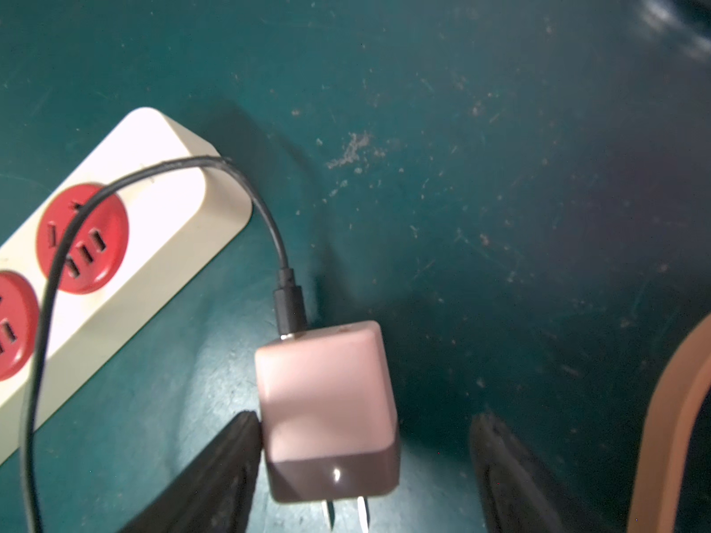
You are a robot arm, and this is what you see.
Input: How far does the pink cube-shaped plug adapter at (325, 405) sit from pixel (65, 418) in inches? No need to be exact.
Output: 6 in
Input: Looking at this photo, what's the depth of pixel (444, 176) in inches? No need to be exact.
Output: 5 in
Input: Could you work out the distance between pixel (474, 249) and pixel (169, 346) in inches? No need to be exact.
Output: 5 in
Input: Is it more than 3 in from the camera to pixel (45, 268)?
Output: yes
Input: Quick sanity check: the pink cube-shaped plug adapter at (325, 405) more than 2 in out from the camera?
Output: yes
